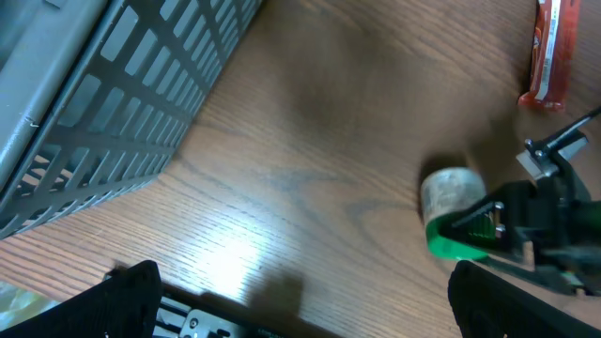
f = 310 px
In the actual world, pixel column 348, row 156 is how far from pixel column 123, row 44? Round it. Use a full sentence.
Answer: The actual distance between pixel column 348, row 156 and pixel column 123, row 44 is close to 0.28 m.
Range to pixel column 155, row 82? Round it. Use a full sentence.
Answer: The camera's distance to pixel column 155, row 82 comes out to 0.20 m.
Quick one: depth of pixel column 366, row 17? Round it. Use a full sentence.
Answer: The distance between the lens and pixel column 366, row 17 is 0.39 m.
